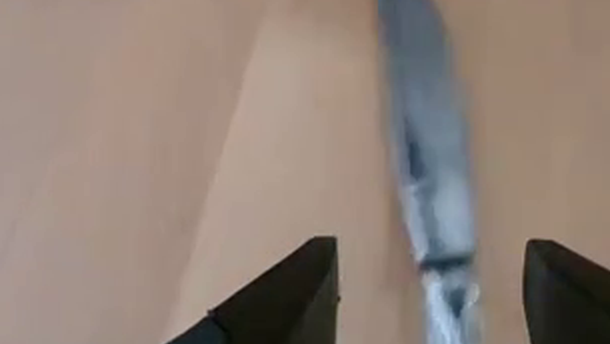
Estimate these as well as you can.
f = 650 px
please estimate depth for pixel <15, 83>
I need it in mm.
202 millimetres
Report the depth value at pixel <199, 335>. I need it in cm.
7.3 centimetres
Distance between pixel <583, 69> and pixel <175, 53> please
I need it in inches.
4.9 inches
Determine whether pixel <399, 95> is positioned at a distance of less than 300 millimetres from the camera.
yep
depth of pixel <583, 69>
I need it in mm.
189 millimetres
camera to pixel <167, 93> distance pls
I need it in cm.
19.6 centimetres
